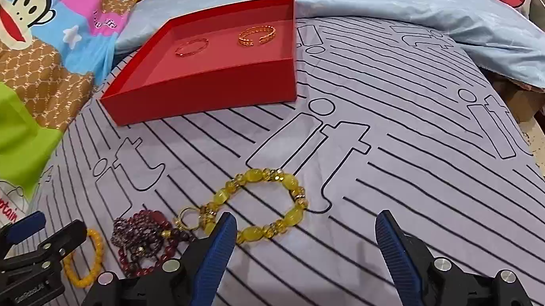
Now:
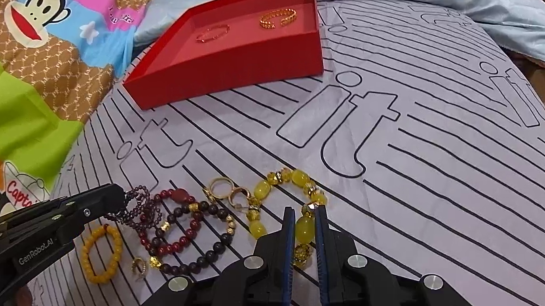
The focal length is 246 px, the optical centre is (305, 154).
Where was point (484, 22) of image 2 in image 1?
[467, 43]
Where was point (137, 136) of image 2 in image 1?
[112, 154]
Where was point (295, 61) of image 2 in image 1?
[269, 87]
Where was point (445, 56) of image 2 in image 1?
[423, 82]
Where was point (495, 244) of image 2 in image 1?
hidden
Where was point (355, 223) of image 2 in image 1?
[319, 259]
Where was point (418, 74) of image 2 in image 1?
[393, 103]
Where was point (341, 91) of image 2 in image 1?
[313, 120]
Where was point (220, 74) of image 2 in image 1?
[193, 97]
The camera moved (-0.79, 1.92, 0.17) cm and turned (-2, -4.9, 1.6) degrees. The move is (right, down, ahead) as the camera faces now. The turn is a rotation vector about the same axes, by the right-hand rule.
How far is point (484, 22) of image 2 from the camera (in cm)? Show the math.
In image 1: (467, 43)
Lens distortion: too large to triangulate
Estimated depth ≈ 34.1 cm
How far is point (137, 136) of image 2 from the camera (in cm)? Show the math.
In image 1: (112, 154)
Lens distortion: too large to triangulate
Estimated depth ≈ 24.1 cm
